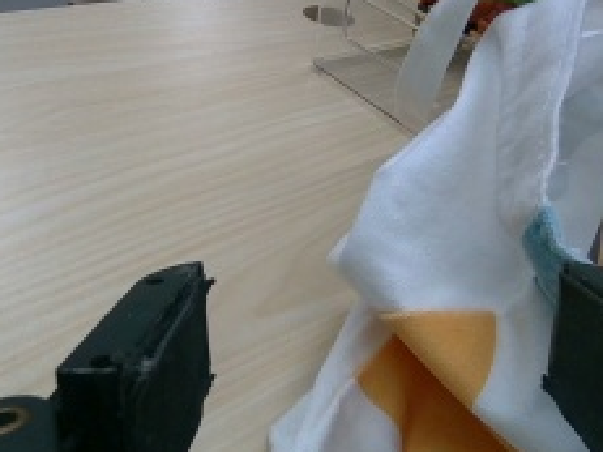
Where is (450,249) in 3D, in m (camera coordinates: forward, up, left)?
(0.180, -0.008, -0.048)

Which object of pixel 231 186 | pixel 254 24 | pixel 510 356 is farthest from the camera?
pixel 254 24

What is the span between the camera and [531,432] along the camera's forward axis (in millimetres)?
148

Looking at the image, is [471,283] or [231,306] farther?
[231,306]

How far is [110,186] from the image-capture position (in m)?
0.31

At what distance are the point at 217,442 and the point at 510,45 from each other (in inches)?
6.79

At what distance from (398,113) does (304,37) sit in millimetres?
138

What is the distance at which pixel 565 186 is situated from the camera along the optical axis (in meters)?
0.28

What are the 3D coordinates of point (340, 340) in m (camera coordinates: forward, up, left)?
(0.213, -0.044, -0.015)

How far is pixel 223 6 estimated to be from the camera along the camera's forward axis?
1.736 ft

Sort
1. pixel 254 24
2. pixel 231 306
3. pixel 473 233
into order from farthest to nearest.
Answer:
1. pixel 254 24
2. pixel 231 306
3. pixel 473 233

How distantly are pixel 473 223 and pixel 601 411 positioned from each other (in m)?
0.11

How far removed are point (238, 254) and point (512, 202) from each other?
6.38 inches

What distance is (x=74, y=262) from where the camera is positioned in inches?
10.40

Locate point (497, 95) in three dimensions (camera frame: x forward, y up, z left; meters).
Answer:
(0.192, 0.044, -0.067)

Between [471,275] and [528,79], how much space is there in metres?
0.06

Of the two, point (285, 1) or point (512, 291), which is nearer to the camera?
point (512, 291)

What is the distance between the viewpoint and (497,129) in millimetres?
181

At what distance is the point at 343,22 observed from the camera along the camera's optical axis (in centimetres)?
42.2

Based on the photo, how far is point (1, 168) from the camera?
310mm

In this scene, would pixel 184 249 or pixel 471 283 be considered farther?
pixel 184 249

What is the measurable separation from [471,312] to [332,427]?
0.06m

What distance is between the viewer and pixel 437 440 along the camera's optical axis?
0.643 ft
